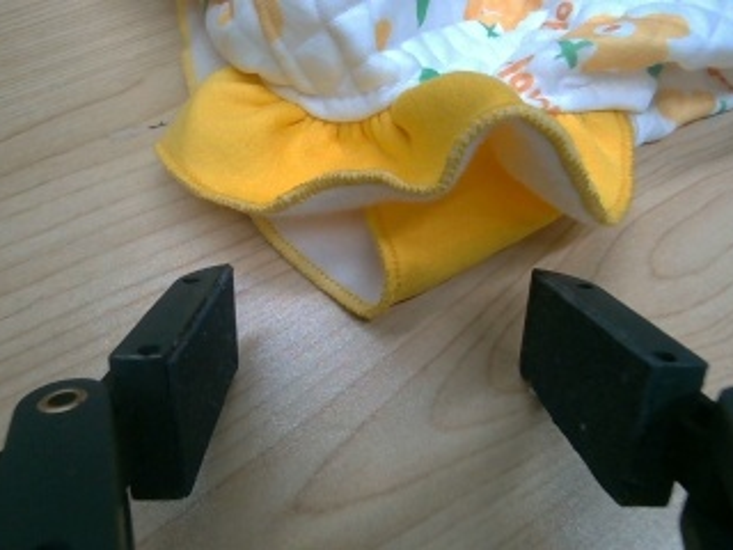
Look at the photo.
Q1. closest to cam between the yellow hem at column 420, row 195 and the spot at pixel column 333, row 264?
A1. The yellow hem at column 420, row 195.

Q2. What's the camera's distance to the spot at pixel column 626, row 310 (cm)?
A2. 7.8 cm.

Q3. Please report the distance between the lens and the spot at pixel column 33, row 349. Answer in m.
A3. 0.103 m.

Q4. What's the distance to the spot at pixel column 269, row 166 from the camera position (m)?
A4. 0.112 m.

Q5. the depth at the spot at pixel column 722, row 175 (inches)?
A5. 5.5 in.

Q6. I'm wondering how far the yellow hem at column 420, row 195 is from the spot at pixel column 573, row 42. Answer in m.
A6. 0.063 m.

